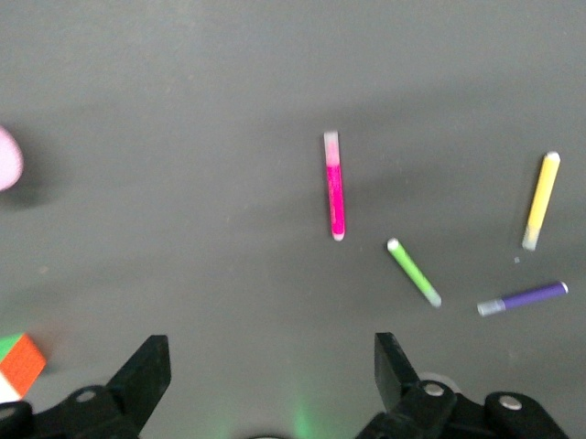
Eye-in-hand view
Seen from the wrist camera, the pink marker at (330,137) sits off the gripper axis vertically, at 0.14m up.
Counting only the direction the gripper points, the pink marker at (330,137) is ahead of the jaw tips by 0.25m.
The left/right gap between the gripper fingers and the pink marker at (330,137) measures 0.05m right.
